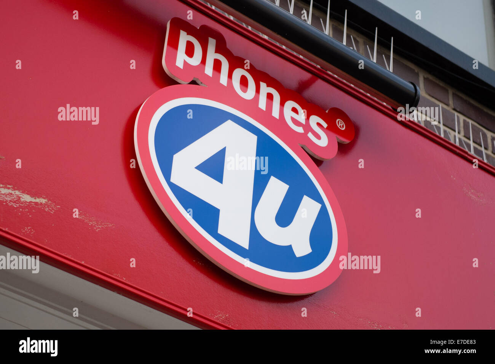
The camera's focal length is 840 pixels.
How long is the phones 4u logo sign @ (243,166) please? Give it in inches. 36 inches.
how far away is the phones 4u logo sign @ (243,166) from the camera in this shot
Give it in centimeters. 255 centimeters.
